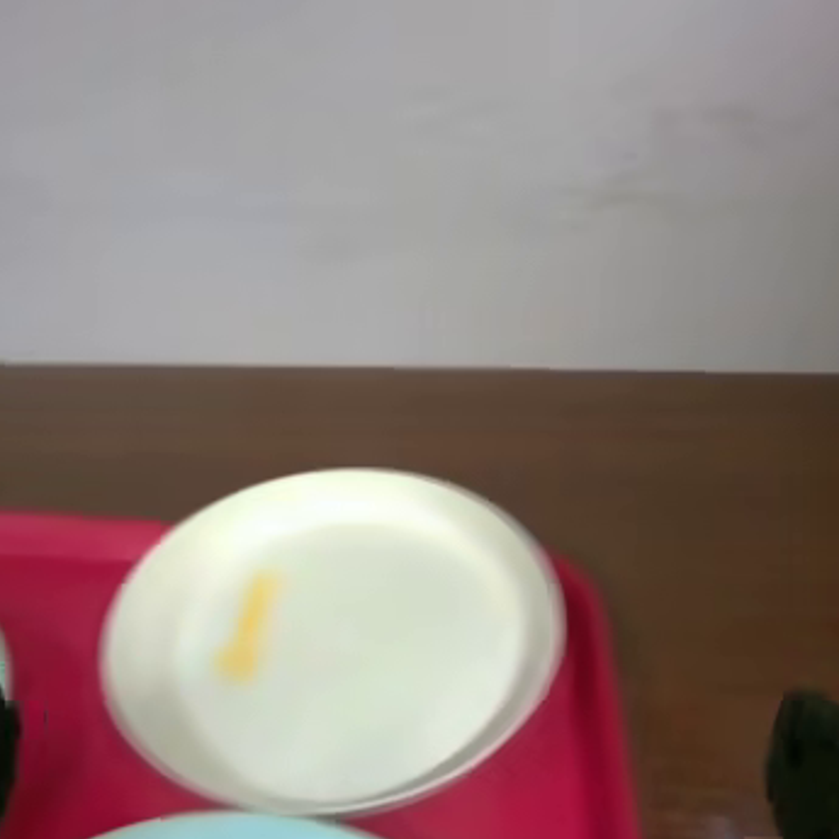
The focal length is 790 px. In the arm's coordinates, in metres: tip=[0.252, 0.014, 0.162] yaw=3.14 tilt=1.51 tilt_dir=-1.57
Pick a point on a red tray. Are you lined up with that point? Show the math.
Red tray: at (536, 815)
Going straight down, the gripper lands: below the image
Gap right in the image ~ 0.046 m
Gap up in the image ~ 0.112 m
Image right, in the arm's axes = (cos(yaw), sin(yaw)) = (cos(3.14), sin(3.14)) = (-1.000, 0.002)
Image up, in the arm's axes = (-sin(yaw), cos(yaw)) = (-0.002, -1.000)
Move = gap right * image right + gap up * image up = 0.046 * (-1.000, 0.002) + 0.112 * (-0.002, -1.000) = (-0.046, -0.112) m
Target = tip + move = (0.252, 0.014) + (-0.046, -0.112) = (0.206, -0.098) m
Distance to move = sqrt((-0.046)**2 + (-0.112)**2) = 0.121 m
Lined up (within 0.02 m)? 0.121 >= 0.02, so no
